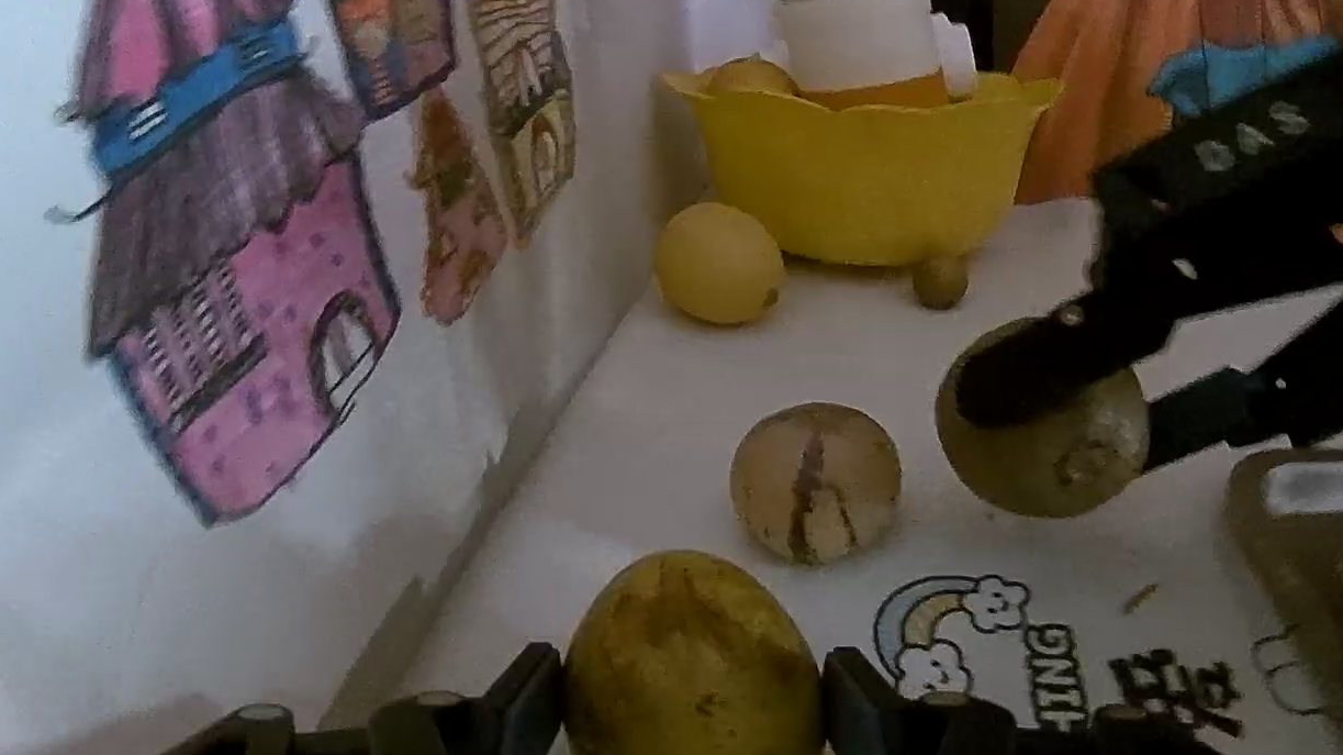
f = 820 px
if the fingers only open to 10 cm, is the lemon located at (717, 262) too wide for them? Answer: no
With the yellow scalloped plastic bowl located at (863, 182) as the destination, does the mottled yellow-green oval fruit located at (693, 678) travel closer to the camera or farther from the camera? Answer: farther
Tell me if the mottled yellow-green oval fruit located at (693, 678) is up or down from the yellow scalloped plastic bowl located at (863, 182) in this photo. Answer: down
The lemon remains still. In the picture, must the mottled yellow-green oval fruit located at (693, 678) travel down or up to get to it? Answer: up
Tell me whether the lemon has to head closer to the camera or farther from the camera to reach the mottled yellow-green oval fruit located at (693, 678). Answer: closer
